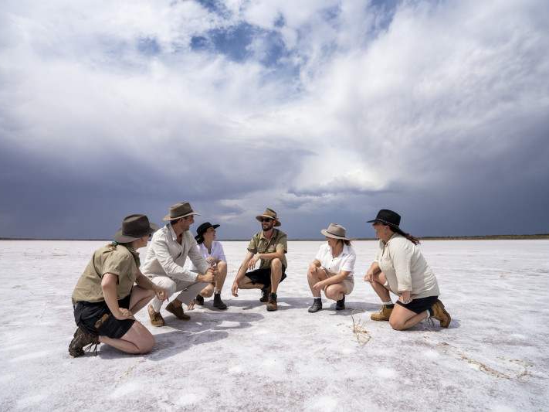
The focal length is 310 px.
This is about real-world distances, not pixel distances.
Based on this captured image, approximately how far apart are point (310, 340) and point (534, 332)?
277 centimetres

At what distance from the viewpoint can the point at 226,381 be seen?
2.56 metres

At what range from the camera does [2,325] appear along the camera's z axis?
4.02 m

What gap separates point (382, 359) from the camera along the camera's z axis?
303cm

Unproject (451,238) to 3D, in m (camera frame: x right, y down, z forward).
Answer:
(27.85, 5.24, 50.46)

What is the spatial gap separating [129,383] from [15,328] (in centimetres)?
256

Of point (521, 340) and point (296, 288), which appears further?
point (296, 288)

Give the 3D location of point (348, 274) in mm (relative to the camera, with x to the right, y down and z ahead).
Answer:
(1092, 1018, 4678)

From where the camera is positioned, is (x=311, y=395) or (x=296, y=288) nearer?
(x=311, y=395)

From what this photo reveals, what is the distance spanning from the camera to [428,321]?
4.18 m

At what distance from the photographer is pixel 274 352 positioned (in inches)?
126

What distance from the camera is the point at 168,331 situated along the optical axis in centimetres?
396

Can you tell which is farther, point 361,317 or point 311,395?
point 361,317

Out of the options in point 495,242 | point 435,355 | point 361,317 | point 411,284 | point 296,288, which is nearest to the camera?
point 435,355

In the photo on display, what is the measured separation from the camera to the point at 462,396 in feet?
7.85

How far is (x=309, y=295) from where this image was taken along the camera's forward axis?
626 centimetres

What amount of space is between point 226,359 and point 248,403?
82 centimetres

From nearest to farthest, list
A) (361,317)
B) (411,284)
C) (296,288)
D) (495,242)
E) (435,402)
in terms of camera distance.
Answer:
(435,402) < (411,284) < (361,317) < (296,288) < (495,242)

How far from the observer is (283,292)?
6.56m

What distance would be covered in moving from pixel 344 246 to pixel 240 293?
9.49 ft

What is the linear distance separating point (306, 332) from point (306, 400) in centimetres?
158

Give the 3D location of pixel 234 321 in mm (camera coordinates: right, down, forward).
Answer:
(-575, 1655, 4419)

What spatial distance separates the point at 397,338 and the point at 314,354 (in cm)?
114
